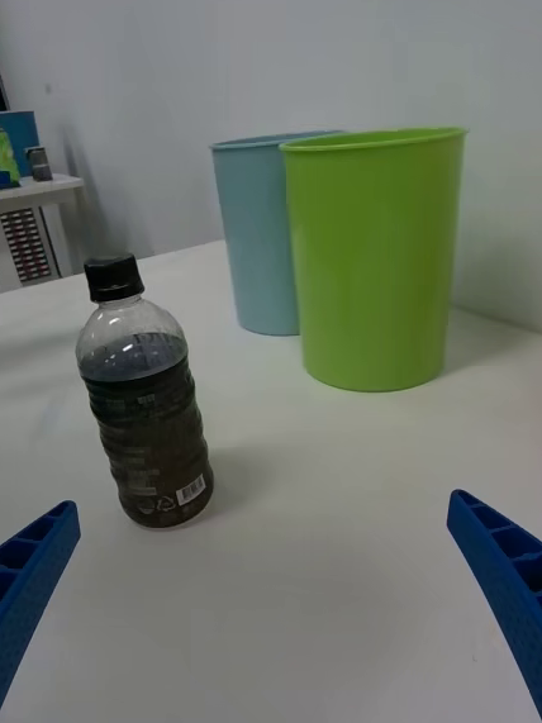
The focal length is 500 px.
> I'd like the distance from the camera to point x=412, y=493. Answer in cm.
approx. 35.4 cm
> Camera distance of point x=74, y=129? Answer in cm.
approx. 185.8 cm
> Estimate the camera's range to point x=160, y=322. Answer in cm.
approx. 30.1 cm
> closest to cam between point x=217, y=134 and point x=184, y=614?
point x=184, y=614
